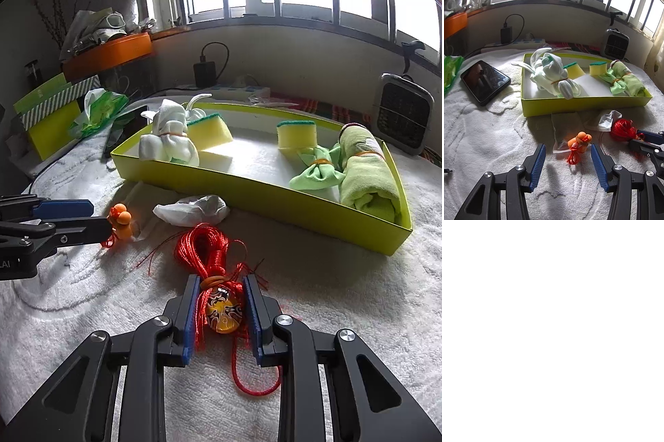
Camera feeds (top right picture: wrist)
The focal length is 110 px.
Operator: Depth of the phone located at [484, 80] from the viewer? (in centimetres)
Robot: 19.2 cm
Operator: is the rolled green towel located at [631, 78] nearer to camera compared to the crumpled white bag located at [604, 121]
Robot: no
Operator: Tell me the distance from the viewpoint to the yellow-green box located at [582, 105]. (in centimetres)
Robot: 16.1 cm
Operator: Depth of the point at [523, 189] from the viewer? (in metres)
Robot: 0.062 m
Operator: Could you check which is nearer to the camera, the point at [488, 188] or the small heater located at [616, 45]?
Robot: the point at [488, 188]
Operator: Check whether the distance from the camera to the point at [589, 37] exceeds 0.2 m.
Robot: yes
